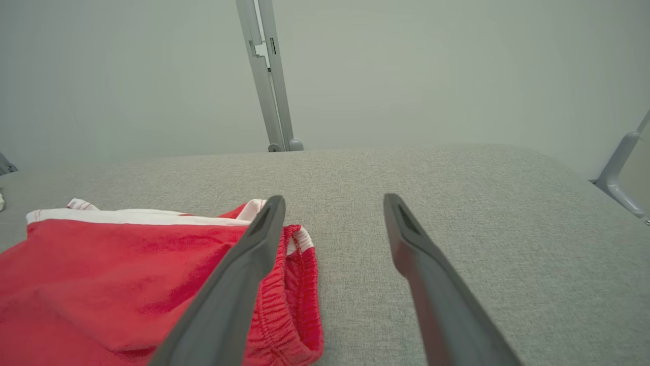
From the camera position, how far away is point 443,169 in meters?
0.331

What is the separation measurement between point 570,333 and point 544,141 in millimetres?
712

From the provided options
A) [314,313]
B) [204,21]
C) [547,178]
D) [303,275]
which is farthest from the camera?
[204,21]

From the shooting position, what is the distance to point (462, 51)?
1.859 feet

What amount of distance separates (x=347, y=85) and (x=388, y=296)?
551mm

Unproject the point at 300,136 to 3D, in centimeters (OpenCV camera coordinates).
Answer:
(-7.0, -13.4, 72.3)

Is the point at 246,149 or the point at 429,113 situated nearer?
the point at 429,113

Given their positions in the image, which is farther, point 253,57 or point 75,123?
point 75,123

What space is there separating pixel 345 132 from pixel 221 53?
0.368m

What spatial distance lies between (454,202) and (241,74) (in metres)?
0.572

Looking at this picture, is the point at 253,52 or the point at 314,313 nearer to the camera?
the point at 314,313

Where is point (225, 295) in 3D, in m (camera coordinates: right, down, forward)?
(-0.026, 0.029, 0.064)

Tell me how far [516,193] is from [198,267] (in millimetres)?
330

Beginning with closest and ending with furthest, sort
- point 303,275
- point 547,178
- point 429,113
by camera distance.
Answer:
point 303,275 < point 547,178 < point 429,113

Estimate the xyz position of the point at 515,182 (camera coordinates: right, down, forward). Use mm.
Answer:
(231, -1, 300)

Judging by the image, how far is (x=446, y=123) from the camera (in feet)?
2.194

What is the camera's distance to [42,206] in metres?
0.322

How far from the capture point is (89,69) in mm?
629

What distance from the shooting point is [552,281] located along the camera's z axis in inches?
7.46

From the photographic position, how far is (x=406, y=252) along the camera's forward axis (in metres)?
0.081

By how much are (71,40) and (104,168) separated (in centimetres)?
45.8

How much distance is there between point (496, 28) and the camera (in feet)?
1.755

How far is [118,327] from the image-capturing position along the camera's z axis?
156 mm
